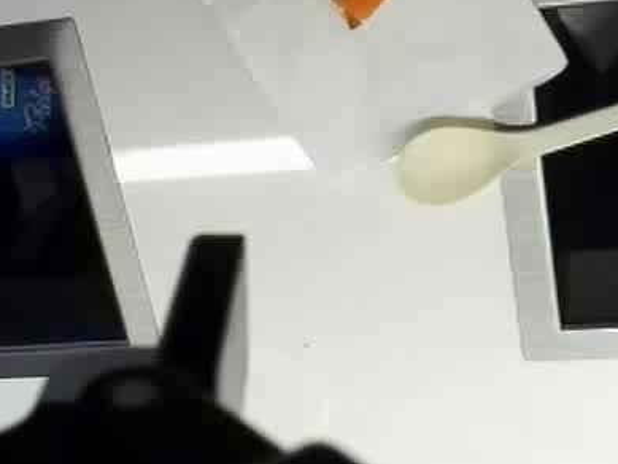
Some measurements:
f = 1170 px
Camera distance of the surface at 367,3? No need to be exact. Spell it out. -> Forty-seven centimetres
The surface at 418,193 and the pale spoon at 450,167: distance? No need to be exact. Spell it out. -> Two centimetres
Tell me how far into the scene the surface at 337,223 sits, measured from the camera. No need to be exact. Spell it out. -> Fifty-four centimetres
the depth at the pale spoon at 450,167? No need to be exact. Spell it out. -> Fifty-one centimetres
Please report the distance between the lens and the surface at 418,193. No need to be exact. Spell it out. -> Fifty-two centimetres
